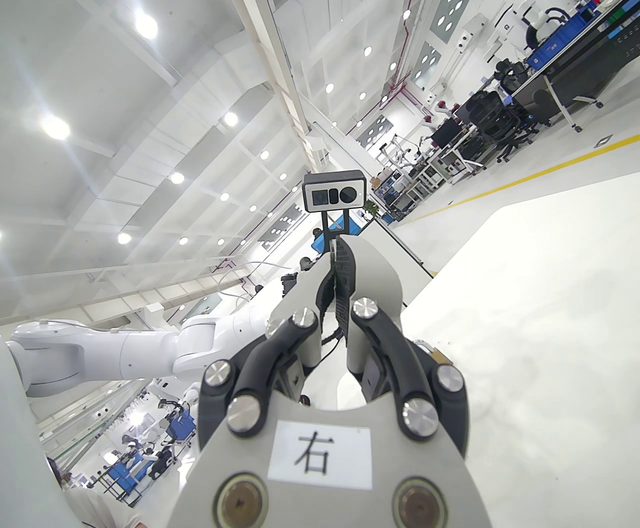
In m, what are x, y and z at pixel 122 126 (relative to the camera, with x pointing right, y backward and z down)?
(-2.682, -3.020, -1.651)

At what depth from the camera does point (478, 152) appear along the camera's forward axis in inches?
168.82

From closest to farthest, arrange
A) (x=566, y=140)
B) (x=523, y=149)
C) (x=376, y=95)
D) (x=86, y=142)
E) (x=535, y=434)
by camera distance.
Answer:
(x=535, y=434)
(x=566, y=140)
(x=86, y=142)
(x=523, y=149)
(x=376, y=95)

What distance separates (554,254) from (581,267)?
0.055 meters

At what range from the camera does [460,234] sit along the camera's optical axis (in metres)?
2.732

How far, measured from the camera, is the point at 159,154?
11.584 feet

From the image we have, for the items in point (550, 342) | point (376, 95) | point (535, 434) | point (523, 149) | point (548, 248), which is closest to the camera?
point (535, 434)

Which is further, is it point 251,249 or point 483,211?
point 251,249

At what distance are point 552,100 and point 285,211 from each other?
568.3 cm

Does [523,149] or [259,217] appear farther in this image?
[259,217]

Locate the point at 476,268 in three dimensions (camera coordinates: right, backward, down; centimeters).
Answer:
(30.3, -45.4, 3.7)

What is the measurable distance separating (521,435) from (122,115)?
4351mm

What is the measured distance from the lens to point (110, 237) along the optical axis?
399.8 cm

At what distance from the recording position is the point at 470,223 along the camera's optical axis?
2.749m

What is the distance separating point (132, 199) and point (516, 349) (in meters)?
4.895

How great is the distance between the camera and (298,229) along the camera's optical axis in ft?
21.302

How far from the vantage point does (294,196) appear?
6.803 meters

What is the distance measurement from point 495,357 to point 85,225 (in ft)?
16.530

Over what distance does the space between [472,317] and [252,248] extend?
691.7 centimetres

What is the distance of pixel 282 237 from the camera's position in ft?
21.976

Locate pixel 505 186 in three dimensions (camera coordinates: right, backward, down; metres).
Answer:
(2.184, -2.723, -0.731)

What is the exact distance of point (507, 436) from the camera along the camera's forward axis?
0.636 feet

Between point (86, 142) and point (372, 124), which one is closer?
point (86, 142)
